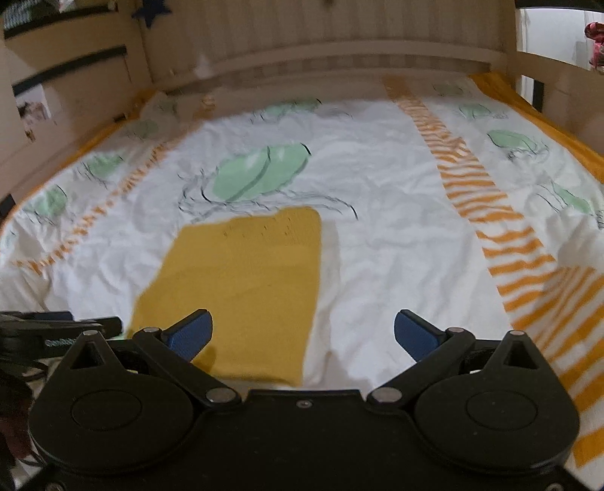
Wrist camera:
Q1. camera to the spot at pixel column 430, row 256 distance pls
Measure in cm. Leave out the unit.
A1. 31.5

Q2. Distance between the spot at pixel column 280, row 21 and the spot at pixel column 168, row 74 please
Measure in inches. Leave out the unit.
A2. 27.6

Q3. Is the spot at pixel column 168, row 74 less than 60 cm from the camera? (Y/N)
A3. N

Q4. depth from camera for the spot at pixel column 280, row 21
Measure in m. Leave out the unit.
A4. 1.029

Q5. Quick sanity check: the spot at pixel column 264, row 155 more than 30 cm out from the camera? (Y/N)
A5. Y

